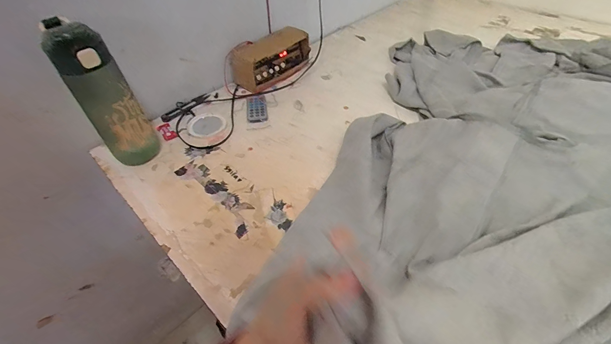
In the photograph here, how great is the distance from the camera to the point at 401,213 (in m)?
0.388

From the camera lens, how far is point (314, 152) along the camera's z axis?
520 mm

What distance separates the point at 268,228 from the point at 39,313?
1.992ft

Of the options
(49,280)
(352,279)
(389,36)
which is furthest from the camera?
(389,36)

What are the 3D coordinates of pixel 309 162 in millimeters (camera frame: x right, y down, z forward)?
(6, -17, 509)

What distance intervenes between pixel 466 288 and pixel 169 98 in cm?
65.9

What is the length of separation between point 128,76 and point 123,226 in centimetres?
37.3

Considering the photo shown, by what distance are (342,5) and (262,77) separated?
0.557 metres

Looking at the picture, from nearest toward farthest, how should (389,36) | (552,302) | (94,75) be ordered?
1. (552,302)
2. (94,75)
3. (389,36)

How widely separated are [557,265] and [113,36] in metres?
0.568

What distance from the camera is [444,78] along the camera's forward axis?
1.927 ft

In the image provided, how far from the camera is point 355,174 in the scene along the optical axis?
1.402ft

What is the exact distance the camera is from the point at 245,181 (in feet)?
1.578

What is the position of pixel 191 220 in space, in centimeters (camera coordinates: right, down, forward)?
(-16.7, 7.1, 42.9)

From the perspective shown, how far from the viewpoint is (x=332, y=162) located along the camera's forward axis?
0.499 meters

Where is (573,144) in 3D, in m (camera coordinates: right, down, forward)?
(0.347, -0.035, 0.380)

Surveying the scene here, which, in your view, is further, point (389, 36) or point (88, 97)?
point (389, 36)

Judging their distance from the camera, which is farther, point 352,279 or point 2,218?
point 2,218

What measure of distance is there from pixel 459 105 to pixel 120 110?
548 mm

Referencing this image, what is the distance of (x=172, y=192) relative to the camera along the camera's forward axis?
466 millimetres

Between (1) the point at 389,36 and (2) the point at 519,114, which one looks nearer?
(2) the point at 519,114

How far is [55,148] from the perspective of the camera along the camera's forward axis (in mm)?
501

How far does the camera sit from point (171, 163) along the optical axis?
51.0cm
